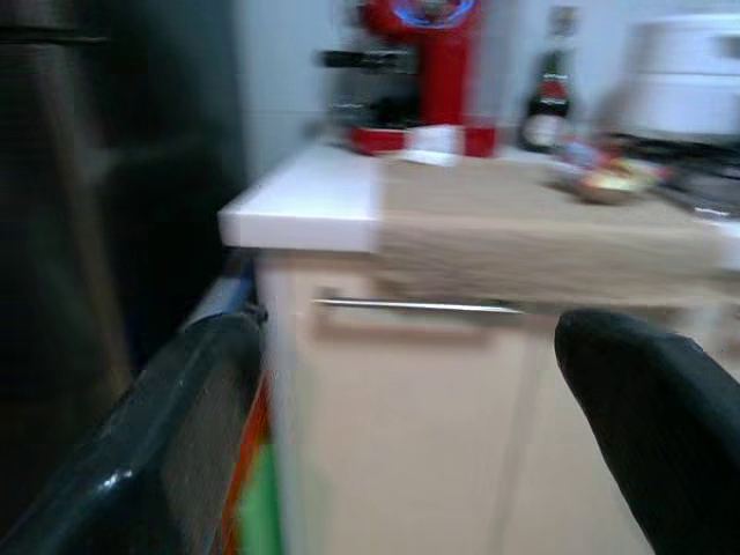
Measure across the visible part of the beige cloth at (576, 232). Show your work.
Physical size ≈ 32.7 cm
Edges: (381, 226), (718, 237)
Size in pixels = √((718 − 381)² + (237 − 226)²) = 337 px
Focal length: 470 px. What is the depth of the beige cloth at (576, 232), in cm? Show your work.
Depth = focal length × physical size ÷ size in pixels = 470 × 32.7 ÷ 337 = 45.6 cm
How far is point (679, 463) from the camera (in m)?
0.065
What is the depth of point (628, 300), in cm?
45.8
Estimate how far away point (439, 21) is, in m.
0.696
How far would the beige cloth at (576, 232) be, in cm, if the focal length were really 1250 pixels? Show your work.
Depth = focal length × physical size ÷ size in pixels = 1250 × 32.7 ÷ 337 = 121.3 cm
